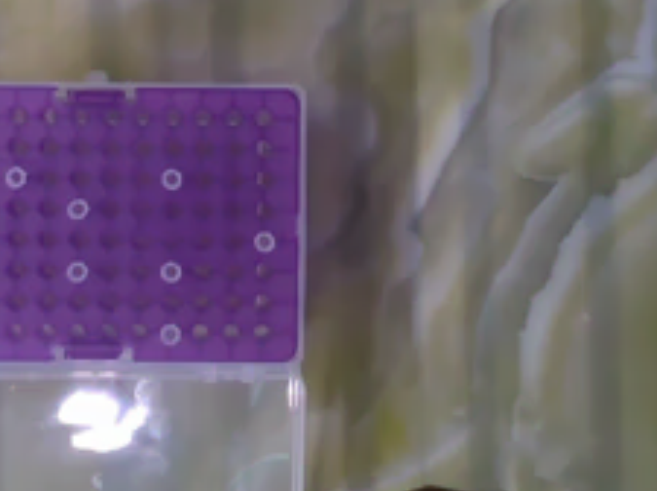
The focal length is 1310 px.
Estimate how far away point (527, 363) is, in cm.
42.4
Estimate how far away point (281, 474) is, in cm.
42.2
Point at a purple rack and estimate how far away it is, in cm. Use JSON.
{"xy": [91, 206], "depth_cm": 37.5}
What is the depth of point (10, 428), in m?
0.420
